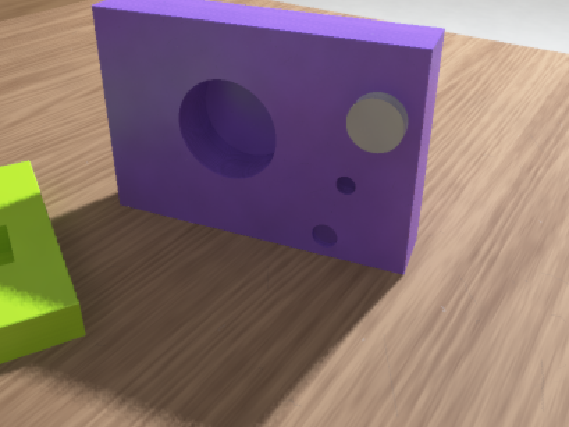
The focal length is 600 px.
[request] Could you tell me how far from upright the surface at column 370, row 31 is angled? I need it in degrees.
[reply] 90
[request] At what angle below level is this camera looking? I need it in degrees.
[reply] 34
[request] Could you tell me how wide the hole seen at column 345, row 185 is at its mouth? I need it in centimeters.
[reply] 1
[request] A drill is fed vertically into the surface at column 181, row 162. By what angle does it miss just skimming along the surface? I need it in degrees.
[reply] 0
